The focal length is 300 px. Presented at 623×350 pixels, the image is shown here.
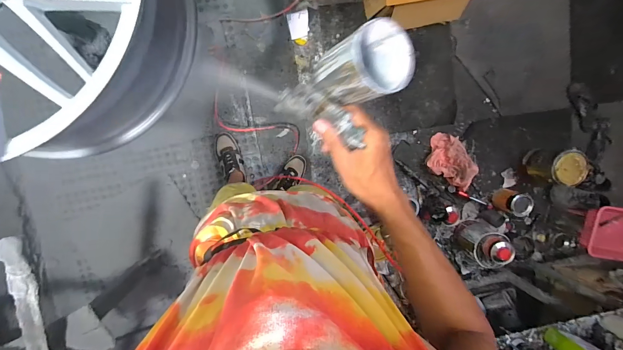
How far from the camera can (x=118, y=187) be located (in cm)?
132.0

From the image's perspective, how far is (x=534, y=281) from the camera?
1464 mm

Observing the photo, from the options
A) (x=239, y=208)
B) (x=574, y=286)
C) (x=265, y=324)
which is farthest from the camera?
(x=574, y=286)

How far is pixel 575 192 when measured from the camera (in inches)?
59.51

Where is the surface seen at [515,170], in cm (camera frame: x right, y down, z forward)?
(99.7, -2.3, 146.0)

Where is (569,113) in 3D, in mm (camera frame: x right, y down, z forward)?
(1190, -284, 1378)

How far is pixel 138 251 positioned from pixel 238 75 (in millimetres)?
923

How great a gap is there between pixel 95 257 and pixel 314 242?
143.9cm

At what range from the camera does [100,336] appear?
79.7cm

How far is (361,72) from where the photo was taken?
318mm

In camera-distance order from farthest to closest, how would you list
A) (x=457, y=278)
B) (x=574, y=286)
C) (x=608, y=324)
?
(x=574, y=286) → (x=608, y=324) → (x=457, y=278)

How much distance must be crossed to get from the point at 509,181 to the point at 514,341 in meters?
0.81

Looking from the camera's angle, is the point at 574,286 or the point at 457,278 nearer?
the point at 457,278

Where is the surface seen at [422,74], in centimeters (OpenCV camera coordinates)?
(48.0, -43.2, 128.8)

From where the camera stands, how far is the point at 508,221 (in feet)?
5.04

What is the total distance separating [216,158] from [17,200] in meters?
0.83

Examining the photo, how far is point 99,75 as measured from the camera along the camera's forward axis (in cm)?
36.5

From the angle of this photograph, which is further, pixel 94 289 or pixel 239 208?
pixel 94 289

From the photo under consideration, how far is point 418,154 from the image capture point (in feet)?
4.72

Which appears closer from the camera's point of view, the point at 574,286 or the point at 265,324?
the point at 265,324

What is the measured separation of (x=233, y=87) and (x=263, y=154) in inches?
12.72

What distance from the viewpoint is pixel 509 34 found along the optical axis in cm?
150.0

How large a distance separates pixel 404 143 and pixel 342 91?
1.14 m
